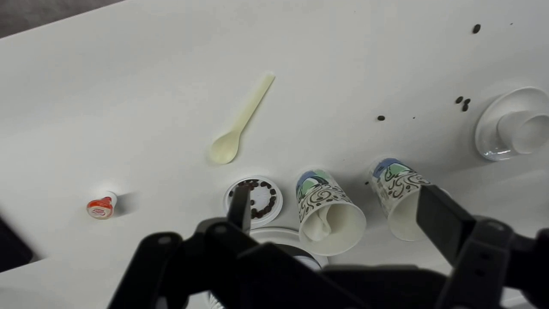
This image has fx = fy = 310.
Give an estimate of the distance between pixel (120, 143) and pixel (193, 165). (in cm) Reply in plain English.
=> The distance from pixel (120, 143) to pixel (193, 165) is 10 centimetres.
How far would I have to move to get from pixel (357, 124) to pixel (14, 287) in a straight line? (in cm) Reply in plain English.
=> The real-world distance between pixel (357, 124) and pixel (14, 287) is approximately 61 centimetres.
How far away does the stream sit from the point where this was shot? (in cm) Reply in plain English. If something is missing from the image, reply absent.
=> absent
